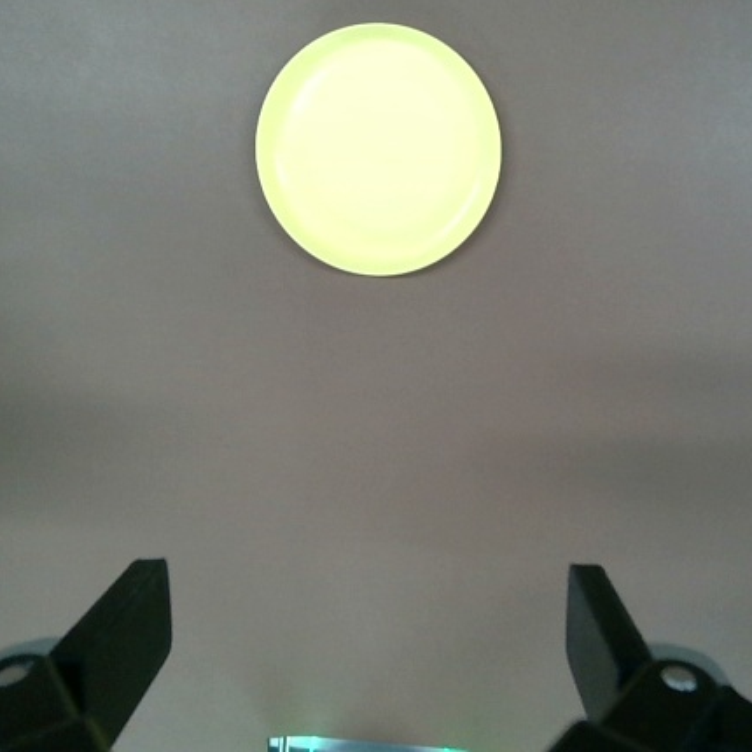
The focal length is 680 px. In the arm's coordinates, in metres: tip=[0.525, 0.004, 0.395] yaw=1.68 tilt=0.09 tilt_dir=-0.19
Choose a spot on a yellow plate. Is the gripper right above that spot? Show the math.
Yellow plate: at (378, 149)
Where the gripper would land: (414, 310)
Offset right in the image ≈ -0.026 m
Offset up in the image ≈ 0.129 m
Image right, in the arm's axes = (cos(yaw), sin(yaw)) = (cos(1.68), sin(1.68)) = (-0.109, 0.994)
Image up, in the arm's axes = (-sin(yaw), cos(yaw)) = (-0.994, -0.109)
Move = offset right · image right + offset up · image up = -0.026 · (-0.109, 0.994) + 0.129 · (-0.994, -0.109) = (-0.125, -0.040) m
New position = tip + move = (0.525, 0.004) + (-0.125, -0.040) = (0.400, -0.036) m
Distance to move = √((-0.125)² + (-0.040)²) = 0.131 m
Lined up (within 0.02 m)? 0.131 ≥ 0.02, so no
